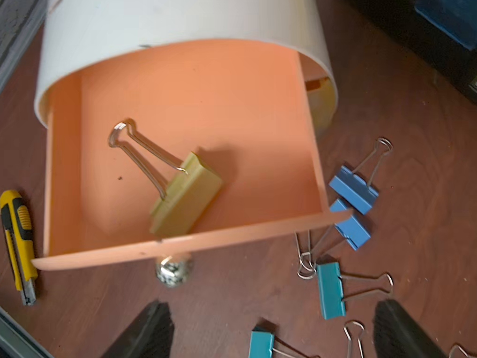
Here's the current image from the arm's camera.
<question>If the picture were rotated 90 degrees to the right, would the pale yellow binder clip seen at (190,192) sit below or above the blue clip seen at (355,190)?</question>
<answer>Above.</answer>
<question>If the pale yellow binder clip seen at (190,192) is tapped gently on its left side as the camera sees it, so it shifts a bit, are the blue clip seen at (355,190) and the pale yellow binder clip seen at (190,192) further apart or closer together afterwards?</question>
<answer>Closer together.</answer>
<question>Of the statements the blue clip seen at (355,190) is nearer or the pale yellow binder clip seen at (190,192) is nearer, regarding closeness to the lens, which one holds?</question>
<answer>The pale yellow binder clip is nearer.</answer>
